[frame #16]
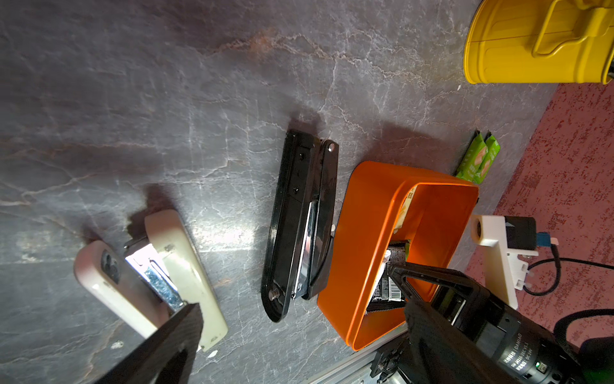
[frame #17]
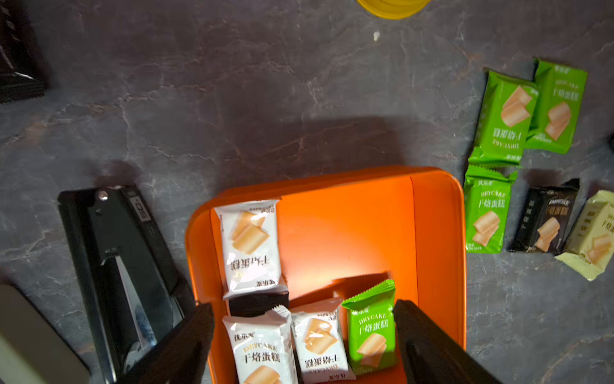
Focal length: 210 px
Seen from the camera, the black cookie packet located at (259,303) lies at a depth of 186mm.
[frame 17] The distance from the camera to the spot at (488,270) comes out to 231mm.
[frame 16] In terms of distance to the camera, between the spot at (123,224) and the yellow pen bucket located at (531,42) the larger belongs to the yellow pen bucket located at (531,42).
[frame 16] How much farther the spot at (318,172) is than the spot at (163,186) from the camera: 31mm.
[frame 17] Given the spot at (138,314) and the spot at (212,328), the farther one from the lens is the spot at (138,314).
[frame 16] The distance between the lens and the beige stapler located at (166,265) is 120mm.
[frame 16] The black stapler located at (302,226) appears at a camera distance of 170mm.
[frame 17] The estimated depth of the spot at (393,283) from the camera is 203mm.
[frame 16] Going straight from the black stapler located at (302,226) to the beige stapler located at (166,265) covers 91mm.
